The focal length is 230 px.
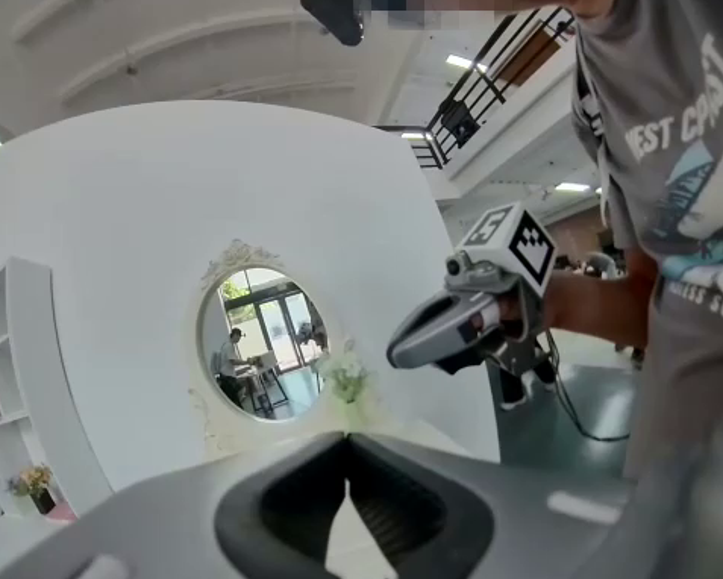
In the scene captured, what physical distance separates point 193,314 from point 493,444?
1547mm

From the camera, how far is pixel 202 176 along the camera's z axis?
0.806 m

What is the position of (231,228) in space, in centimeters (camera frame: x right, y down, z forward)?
(-49.6, -24.9, 79.7)

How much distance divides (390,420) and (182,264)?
3.356ft

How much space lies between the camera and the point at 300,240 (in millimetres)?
880

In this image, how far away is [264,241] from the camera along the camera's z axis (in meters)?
0.827

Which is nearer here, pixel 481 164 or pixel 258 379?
pixel 258 379

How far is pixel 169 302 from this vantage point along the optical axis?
68.3 centimetres

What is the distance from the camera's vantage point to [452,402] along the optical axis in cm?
95.9

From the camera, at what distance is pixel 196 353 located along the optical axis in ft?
2.176

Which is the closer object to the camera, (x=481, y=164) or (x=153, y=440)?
(x=153, y=440)

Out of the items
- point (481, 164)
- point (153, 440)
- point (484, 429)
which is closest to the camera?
point (153, 440)

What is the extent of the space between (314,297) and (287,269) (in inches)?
5.90

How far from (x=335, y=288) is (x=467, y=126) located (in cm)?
394.3

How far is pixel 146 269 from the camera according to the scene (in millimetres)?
682

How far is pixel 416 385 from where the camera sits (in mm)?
913

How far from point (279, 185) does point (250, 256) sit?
0.350 metres

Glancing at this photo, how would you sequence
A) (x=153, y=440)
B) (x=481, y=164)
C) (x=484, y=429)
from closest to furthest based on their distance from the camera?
(x=153, y=440) → (x=484, y=429) → (x=481, y=164)

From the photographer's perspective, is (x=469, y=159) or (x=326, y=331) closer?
(x=326, y=331)

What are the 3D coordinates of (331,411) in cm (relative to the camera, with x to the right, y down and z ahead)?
(-10.7, 45.2, 76.7)

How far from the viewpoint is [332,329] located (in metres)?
0.838

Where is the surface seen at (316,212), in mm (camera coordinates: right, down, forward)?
(-185, -323, 929)

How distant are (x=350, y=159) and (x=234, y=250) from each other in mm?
706
